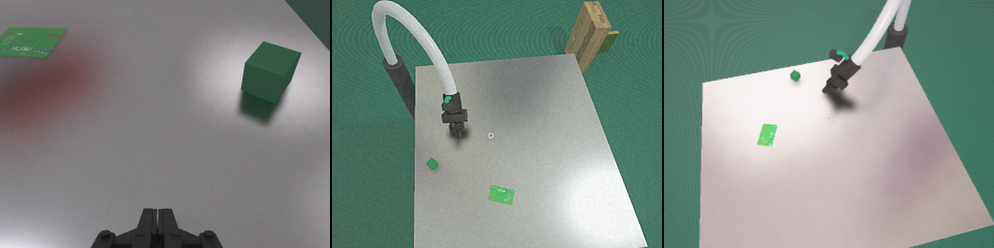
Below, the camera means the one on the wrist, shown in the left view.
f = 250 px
### I'm trying to aim at the block — tell me the sideways and up/down shift.
[A] 8 centimeters to the left, 9 centimeters up
[B] 8 centimeters to the right, 9 centimeters down
[C] 8 centimeters to the right, 9 centimeters up
[D] 8 centimeters to the left, 9 centimeters down
[C] 8 centimeters to the right, 9 centimeters up

### I'm trying to aim at the card — tell me the sideways and up/down shift.
[A] 15 centimeters to the right, 14 centimeters up
[B] 15 centimeters to the left, 14 centimeters down
[C] 15 centimeters to the right, 14 centimeters down
[D] 15 centimeters to the left, 14 centimeters up
[D] 15 centimeters to the left, 14 centimeters up

### What's the approach-axis offset to the block from the fingertips?
[A] 4 centimeters
[B] 8 centimeters
[A] 4 centimeters

